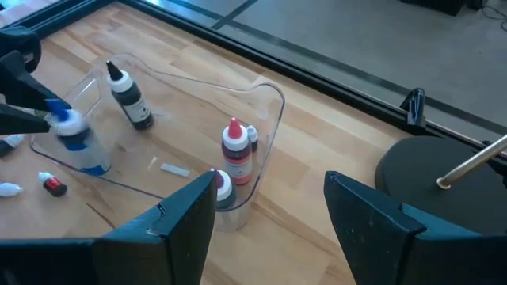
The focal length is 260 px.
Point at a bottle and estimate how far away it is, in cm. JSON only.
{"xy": [125, 91], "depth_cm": 34.7}
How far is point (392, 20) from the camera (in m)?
2.127
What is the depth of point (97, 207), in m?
0.339
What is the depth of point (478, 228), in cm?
29.4
